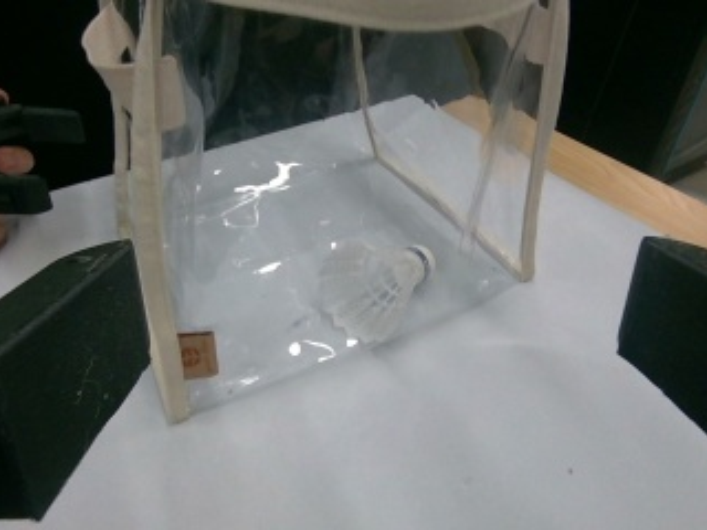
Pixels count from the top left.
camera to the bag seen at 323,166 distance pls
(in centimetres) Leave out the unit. 45.9
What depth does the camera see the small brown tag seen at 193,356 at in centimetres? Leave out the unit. 24.1
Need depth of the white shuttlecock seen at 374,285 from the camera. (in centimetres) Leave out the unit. 33.4
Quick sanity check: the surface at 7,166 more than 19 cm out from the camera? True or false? true
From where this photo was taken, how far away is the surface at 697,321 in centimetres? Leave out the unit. 7.7
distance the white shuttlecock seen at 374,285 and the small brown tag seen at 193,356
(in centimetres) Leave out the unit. 13.7
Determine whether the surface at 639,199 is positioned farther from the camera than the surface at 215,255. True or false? true
